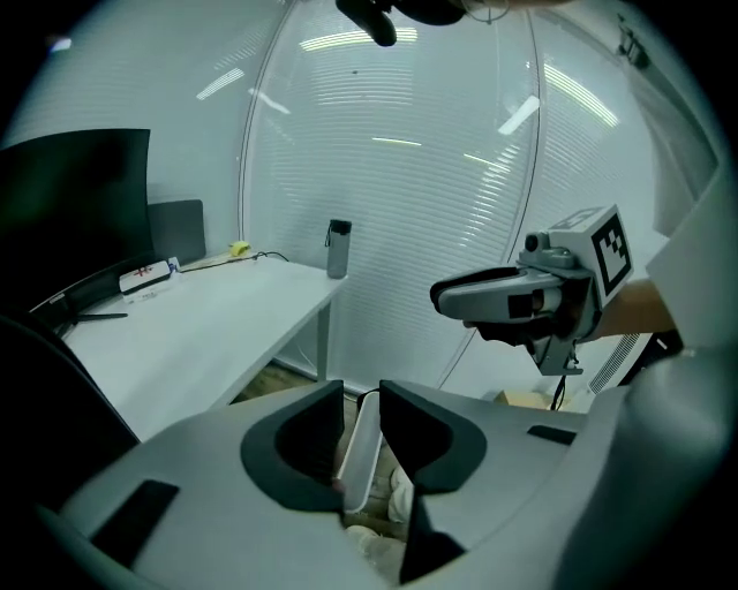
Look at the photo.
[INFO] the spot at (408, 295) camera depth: 69.1cm
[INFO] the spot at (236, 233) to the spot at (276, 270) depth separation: 12.3cm
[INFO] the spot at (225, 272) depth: 51.3cm
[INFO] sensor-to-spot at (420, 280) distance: 65.4cm
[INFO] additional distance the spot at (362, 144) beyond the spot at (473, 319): 38.7cm
